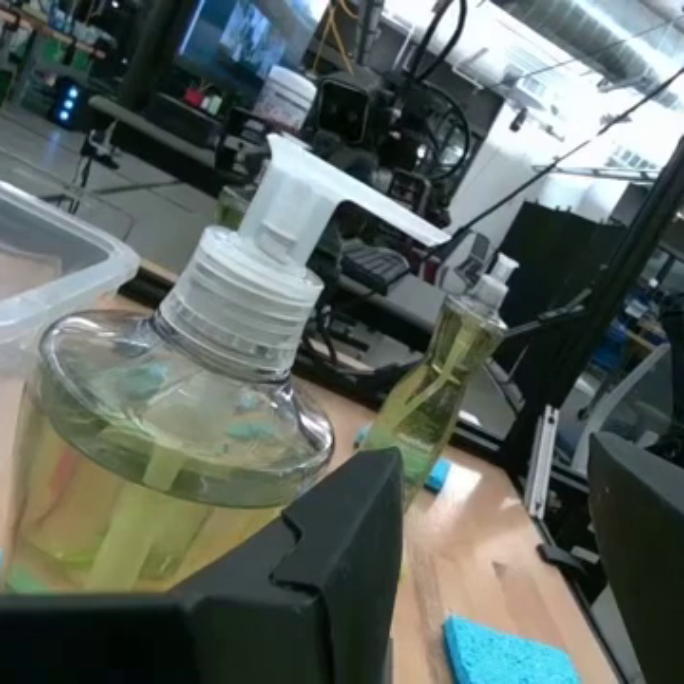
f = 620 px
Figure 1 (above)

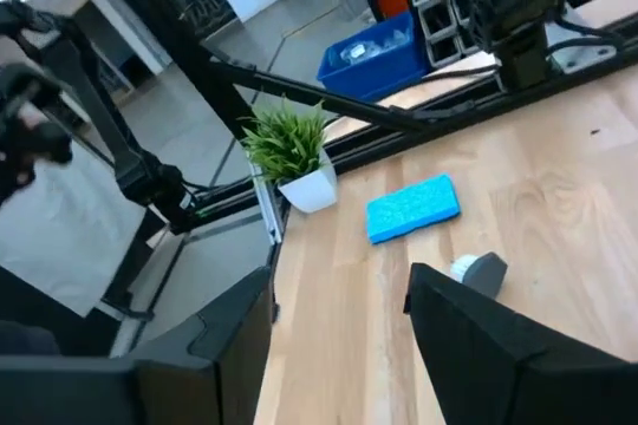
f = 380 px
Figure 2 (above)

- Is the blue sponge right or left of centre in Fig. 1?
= right
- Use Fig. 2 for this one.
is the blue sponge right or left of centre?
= right
